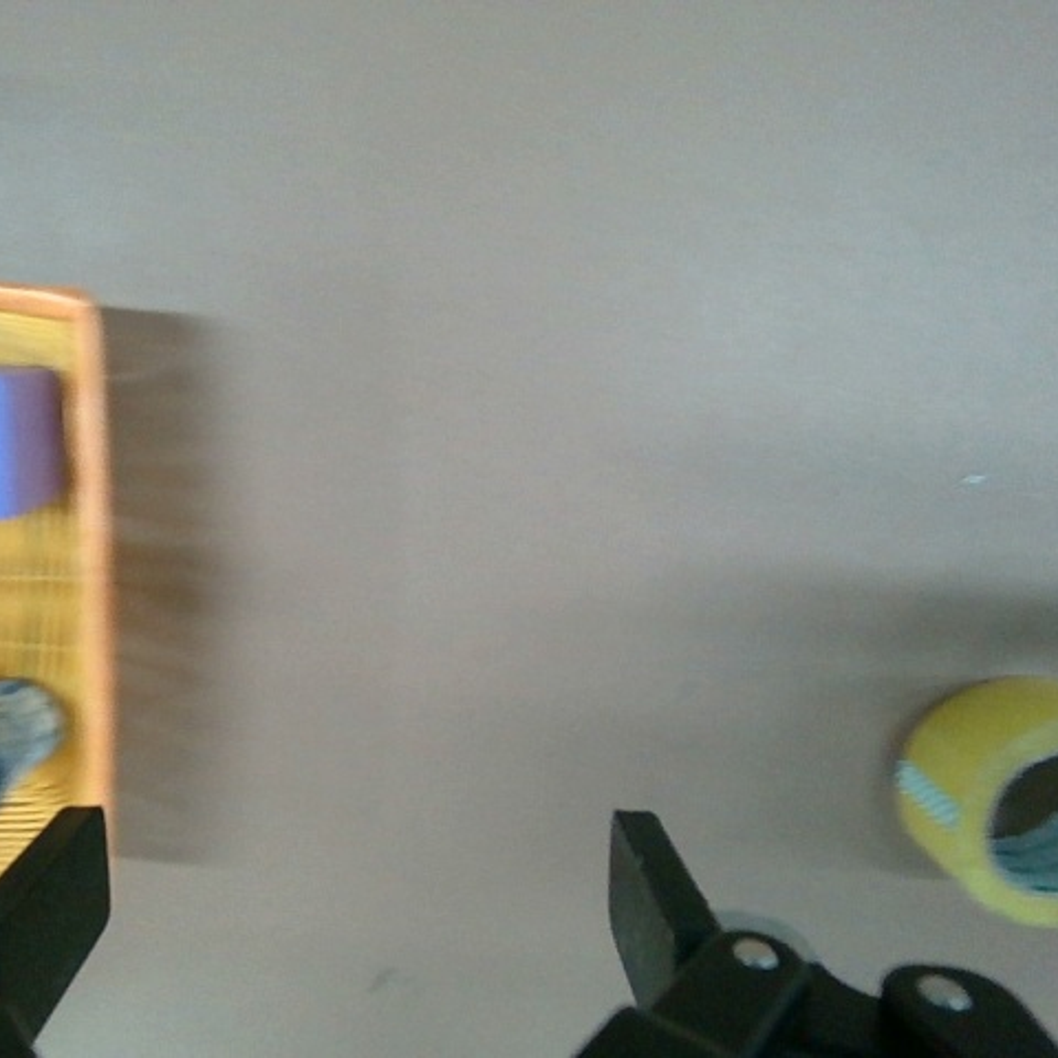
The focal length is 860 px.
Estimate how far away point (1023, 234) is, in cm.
38.3
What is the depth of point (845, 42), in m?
0.370
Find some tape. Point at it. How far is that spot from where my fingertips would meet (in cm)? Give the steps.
Where the fingertips would meet: at (359, 861), depth ≈ 16.4 cm
Tape: at (1006, 765), depth ≈ 37.0 cm
Forward = object depth - fingertip depth = 37.0 - 16.4 = 20.6 cm
Right of the fingertips ≈ 27.0 cm
Down from the fingertips ≈ 3.7 cm
Straight-line distance = √(forward² + right² + down²) = √(20.6² + 27.0² + 3.7²) = 34.2 cm
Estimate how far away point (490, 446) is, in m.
0.411
